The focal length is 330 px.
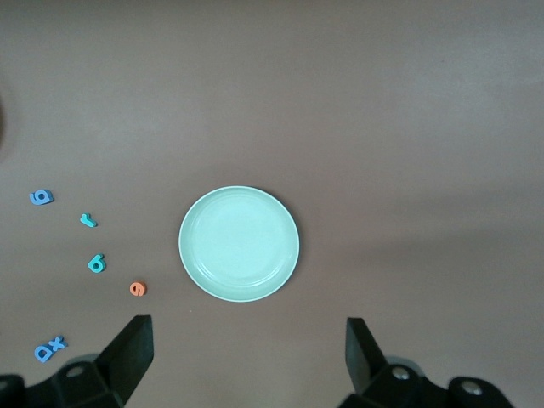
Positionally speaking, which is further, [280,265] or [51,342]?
[51,342]

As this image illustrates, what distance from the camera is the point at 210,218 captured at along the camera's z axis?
555 mm

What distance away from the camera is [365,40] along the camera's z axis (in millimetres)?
498

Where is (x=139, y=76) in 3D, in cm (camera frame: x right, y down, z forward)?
(-21.5, -20.6, 52.3)

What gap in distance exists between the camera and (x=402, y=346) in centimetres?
58.1

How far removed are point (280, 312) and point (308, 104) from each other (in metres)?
0.358

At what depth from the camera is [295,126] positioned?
525 mm

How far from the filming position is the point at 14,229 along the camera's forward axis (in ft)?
1.904

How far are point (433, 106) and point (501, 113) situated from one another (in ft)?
0.341

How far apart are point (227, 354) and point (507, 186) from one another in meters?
0.560

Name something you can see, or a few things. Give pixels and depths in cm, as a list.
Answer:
- green plate (239, 244): 56.1 cm

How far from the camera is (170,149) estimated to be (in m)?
0.542

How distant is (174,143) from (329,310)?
39.0 centimetres

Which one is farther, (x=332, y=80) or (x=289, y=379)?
(x=289, y=379)

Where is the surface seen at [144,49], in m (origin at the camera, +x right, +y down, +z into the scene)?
(-0.204, -0.246, 0.516)

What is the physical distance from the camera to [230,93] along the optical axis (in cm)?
52.1

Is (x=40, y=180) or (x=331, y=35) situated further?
(x=40, y=180)

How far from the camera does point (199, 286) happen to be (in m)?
0.554
